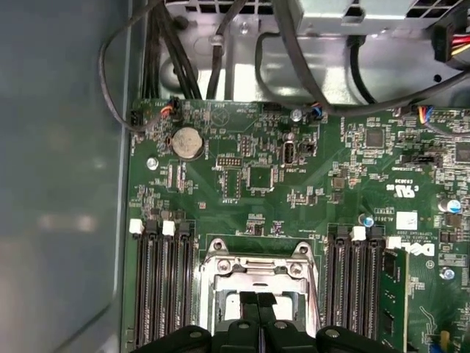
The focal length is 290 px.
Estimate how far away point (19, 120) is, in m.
0.105
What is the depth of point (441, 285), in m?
0.186
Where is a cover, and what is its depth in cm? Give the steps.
Position in the image: (257, 267)
Opposite edges: (200, 285), (317, 289)
Size in the image = √((317 - 200)² + (289 - 285)²) = 117 px
Physical size ≈ 7.6 cm
Depth = focal length · physical size / size in the image = 290 · 7.6 / 117 = 18.8 cm
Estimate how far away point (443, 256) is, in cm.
18.6
